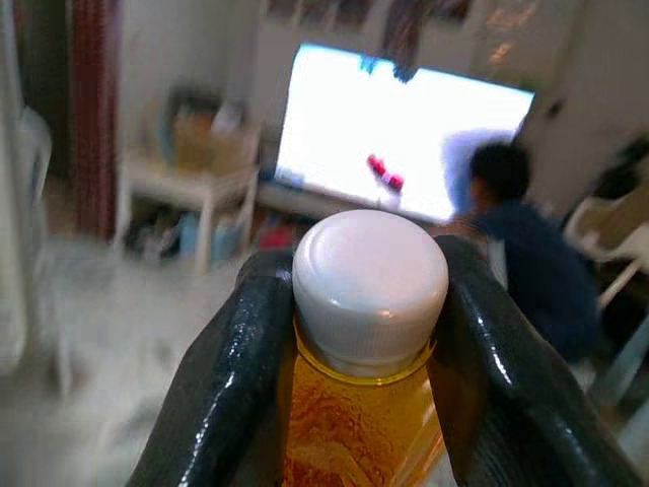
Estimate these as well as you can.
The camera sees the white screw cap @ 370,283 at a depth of 6.8cm.
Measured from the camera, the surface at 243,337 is 6.1cm away.
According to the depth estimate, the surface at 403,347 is 6.9cm from the camera.
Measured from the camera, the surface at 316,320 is 6.8cm away.
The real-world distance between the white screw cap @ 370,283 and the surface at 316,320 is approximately 1.1cm.
